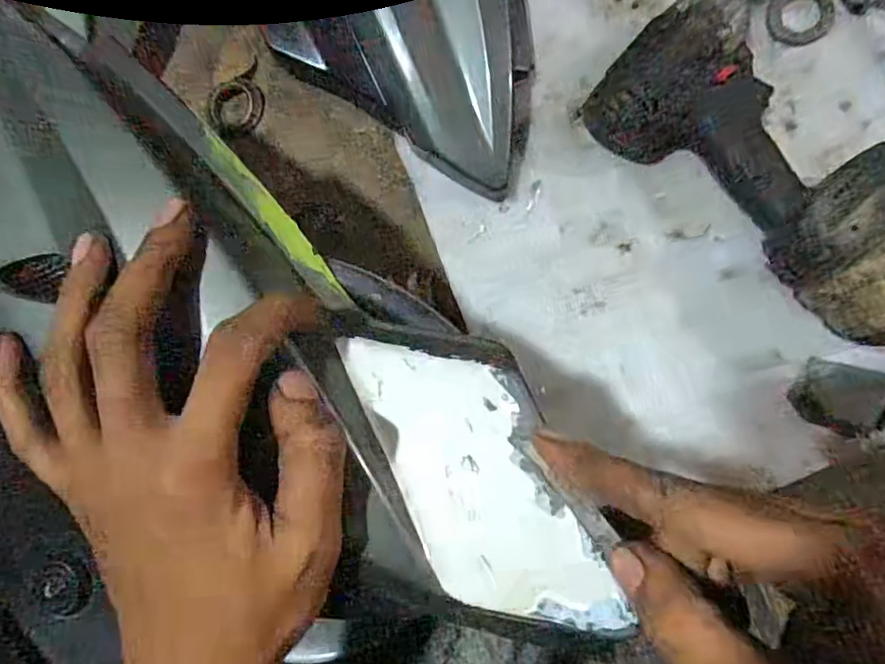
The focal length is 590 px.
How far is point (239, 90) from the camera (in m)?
0.49
